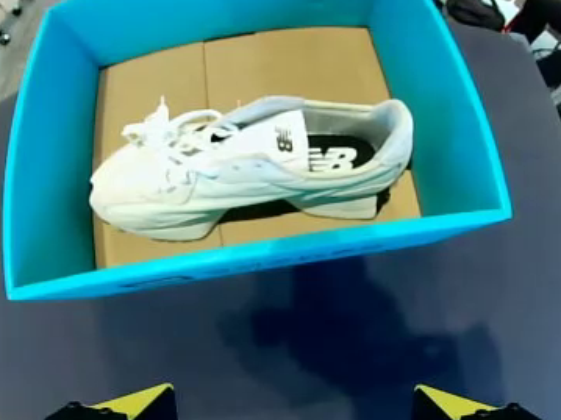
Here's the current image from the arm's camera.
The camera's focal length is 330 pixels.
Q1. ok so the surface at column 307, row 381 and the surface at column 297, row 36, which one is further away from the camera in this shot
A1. surface at column 297, row 36

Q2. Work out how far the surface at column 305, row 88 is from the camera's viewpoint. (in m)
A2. 0.362

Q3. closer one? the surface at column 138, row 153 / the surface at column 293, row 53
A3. surface at column 138, row 153

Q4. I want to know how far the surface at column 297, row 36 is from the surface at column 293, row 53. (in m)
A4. 0.031

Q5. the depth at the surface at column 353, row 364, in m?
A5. 0.298

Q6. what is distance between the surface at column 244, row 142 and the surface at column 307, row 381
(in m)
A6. 0.232

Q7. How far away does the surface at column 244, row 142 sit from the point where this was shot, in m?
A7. 0.244

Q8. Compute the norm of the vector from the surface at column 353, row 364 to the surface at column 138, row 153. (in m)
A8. 0.289

